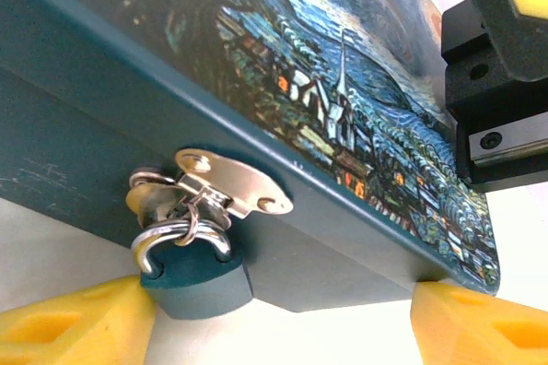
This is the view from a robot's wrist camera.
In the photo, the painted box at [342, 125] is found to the right of the gripper.
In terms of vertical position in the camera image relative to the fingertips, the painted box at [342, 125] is further up.
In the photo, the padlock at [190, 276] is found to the left of the gripper.
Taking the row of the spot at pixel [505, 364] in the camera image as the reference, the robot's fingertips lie above it.
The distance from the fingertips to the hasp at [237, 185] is 4.5 centimeters.
